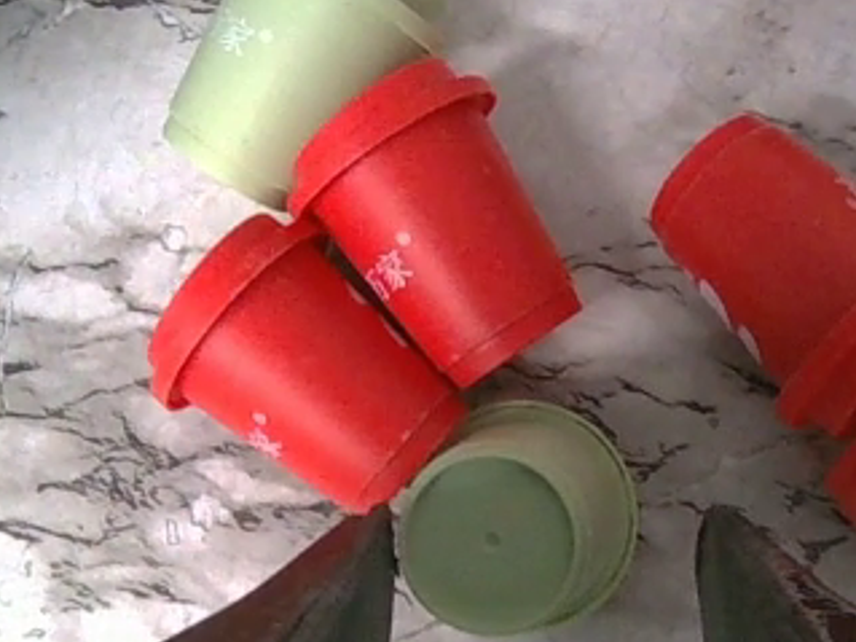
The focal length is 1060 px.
Measure the width of the red pod @ column 409, row 178 from the image. Roughly is fine. Tell me briefly.

27 millimeters

What's the end-to-end length of the red pod @ column 409, row 178? Roughly is fine. Answer in a sentence.

I'd put the red pod @ column 409, row 178 at 42 millimeters.

